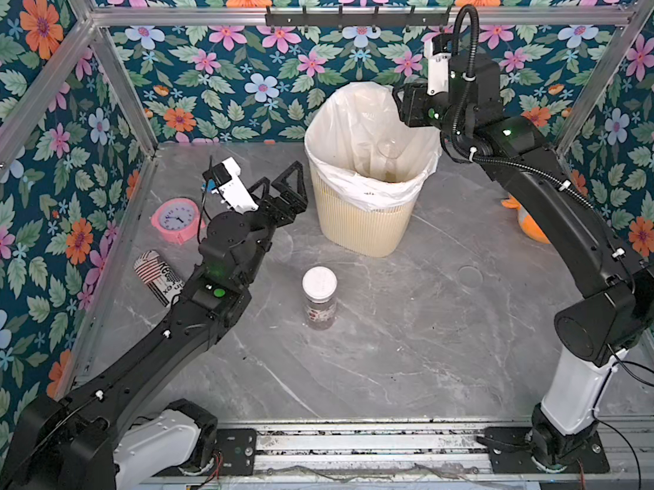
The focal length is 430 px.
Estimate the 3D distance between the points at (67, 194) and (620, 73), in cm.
129.1
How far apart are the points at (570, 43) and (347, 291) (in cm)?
78.2
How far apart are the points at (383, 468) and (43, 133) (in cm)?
88.3
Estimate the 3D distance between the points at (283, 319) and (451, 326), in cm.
35.2
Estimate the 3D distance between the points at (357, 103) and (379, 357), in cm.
52.9
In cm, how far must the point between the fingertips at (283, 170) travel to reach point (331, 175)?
8.7
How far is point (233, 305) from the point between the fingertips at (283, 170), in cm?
25.4
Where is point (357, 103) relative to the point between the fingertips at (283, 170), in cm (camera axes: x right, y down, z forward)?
13.9, -15.1, 18.2
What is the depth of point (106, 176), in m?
1.07
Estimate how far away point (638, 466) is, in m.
0.69
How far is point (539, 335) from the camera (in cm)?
88.7
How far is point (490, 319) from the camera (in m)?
0.91
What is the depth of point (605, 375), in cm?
54.7
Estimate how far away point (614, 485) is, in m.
0.72
